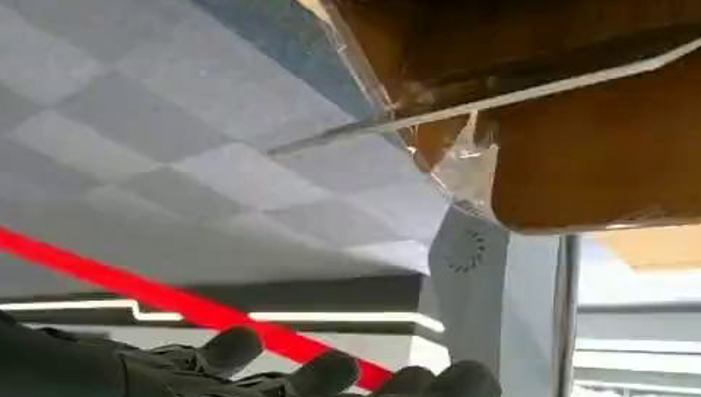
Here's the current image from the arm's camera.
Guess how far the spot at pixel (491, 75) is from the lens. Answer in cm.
Roughly 12.9 centimeters.
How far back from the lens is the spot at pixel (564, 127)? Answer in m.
Roughly 0.148 meters.
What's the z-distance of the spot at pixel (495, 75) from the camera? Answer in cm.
Roughly 12.9 centimeters.
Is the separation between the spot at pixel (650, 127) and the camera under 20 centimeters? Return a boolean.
True
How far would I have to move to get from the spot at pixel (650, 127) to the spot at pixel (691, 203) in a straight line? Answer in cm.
Roughly 2.0 centimeters.
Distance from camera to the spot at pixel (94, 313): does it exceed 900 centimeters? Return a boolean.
False
